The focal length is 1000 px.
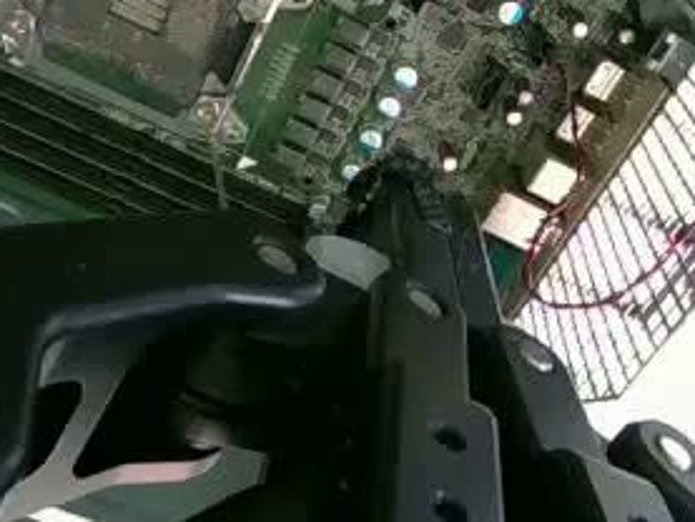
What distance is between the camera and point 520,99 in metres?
0.344

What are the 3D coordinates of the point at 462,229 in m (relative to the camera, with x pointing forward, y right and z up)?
(0.158, 0.018, 0.005)

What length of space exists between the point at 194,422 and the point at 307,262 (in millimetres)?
23

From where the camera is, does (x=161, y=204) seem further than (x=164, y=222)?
Yes

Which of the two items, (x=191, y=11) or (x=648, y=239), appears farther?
(x=191, y=11)

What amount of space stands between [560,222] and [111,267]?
0.265 m

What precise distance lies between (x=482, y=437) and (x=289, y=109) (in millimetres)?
275

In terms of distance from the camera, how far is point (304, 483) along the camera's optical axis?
91 millimetres

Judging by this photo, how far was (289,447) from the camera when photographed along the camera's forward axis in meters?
0.115

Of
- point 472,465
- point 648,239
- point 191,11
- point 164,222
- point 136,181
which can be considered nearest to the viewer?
point 472,465

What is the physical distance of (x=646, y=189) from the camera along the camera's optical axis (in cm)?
29.9

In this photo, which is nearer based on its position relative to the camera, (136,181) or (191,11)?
(191,11)

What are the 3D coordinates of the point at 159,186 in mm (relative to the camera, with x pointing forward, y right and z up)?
(377, -71, 28)

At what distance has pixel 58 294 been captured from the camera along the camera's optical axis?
9.3cm

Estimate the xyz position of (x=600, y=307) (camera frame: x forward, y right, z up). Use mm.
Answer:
(284, 72, -13)

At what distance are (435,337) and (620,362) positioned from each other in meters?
0.146

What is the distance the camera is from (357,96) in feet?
1.172

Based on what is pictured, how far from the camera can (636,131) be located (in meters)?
0.325

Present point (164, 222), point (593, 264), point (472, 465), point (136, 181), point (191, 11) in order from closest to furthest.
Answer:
point (472, 465)
point (164, 222)
point (593, 264)
point (191, 11)
point (136, 181)

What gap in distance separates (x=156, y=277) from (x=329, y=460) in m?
0.026

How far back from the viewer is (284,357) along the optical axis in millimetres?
112

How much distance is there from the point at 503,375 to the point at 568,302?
0.194m

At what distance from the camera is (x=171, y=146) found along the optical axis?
36.9cm
